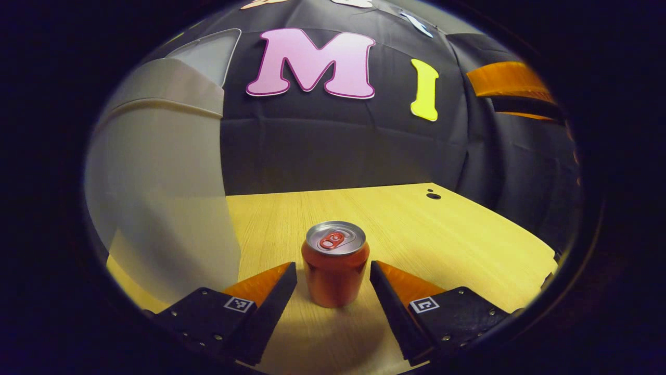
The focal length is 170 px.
Compare the spot at pixel (264,214) with the spot at pixel (382,142): which one is closer to the camera? -> The spot at pixel (264,214)
depth check: the spot at pixel (334,247) beyond the spot at pixel (257,189)? -> Nope
which of the spot at pixel (399,138) and the spot at pixel (309,285) does the camera see from farther away -> The spot at pixel (399,138)
How far does the spot at pixel (358,235) lie from the point of view of this shot? -> 14.6 centimetres
What distance separates the spot at pixel (399,138) from the spot at pixel (382,142)? -> 6.8 centimetres
